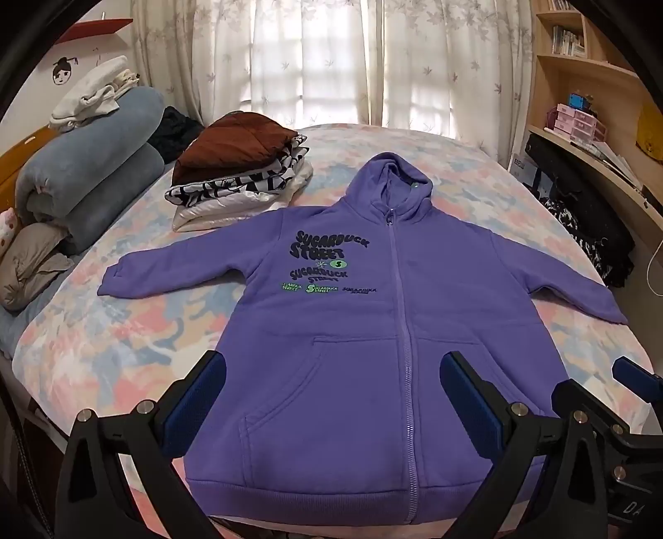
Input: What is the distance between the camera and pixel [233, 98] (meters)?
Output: About 1.106 m.
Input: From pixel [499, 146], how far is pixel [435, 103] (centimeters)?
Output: About 43.3 cm.
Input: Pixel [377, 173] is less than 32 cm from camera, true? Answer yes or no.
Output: No.
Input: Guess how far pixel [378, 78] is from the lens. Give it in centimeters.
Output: About 102.6 cm.
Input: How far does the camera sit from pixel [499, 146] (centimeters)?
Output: About 102.4 cm.
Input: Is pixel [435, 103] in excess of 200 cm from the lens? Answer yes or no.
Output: No.
